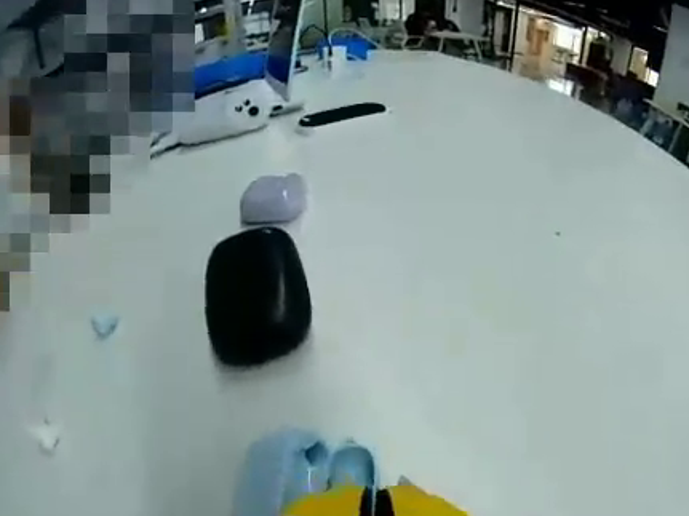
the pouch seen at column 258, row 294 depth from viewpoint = 16 cm
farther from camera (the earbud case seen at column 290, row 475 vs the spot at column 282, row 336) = the spot at column 282, row 336
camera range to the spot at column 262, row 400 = 15 cm
